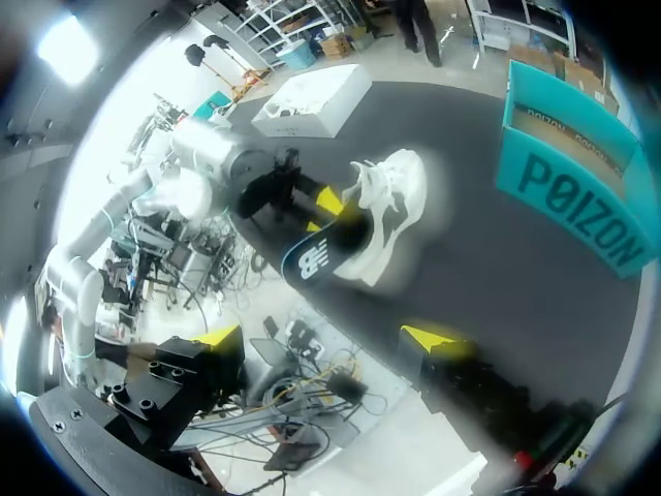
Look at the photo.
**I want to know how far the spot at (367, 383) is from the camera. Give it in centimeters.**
90.7 centimeters

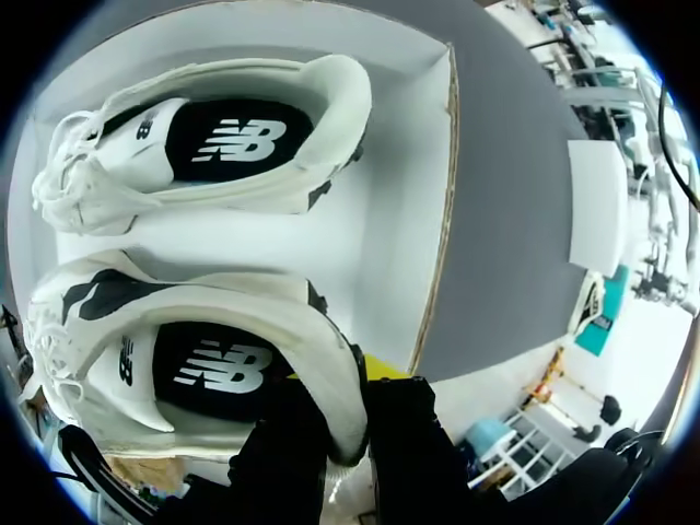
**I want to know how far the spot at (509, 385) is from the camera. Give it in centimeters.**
215.8 centimeters

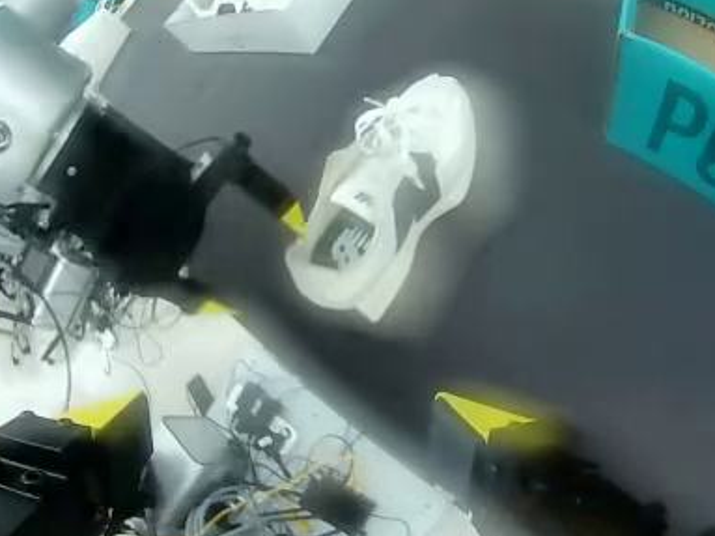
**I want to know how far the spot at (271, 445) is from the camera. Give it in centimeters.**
105.8 centimeters

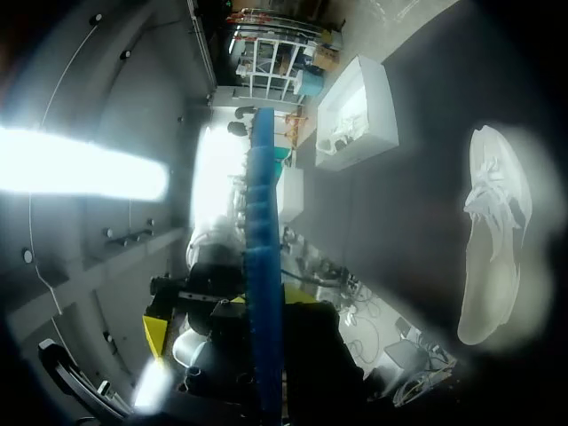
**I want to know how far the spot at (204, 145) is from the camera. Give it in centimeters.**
425.0 centimeters

